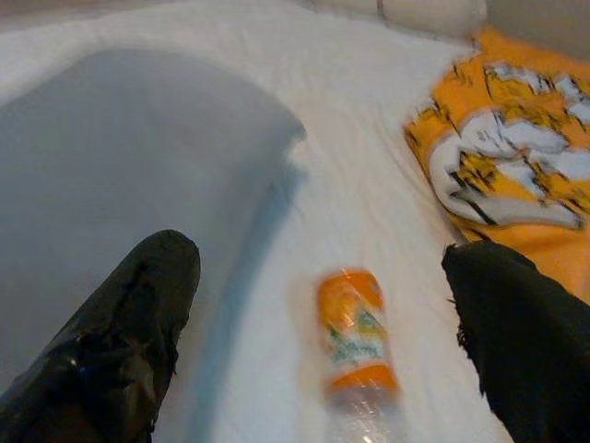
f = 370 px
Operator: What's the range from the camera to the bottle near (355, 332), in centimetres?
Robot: Maybe 27.1 centimetres.
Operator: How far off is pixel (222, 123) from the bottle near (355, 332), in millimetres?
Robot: 193 millimetres
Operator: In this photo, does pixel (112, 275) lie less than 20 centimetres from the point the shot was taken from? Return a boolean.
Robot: true
